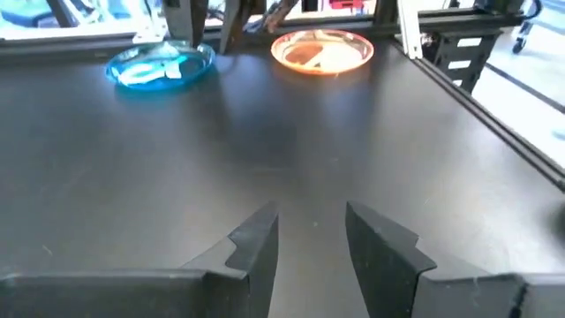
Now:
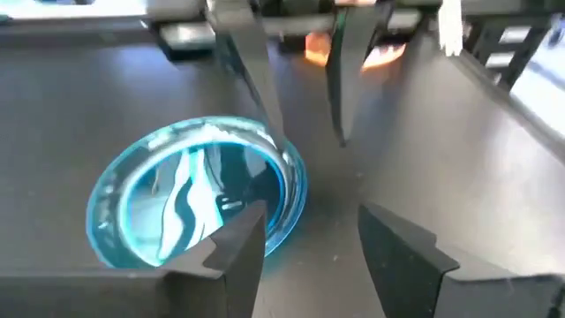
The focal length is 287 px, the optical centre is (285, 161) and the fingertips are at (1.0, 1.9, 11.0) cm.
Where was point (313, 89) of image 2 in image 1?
[291, 90]
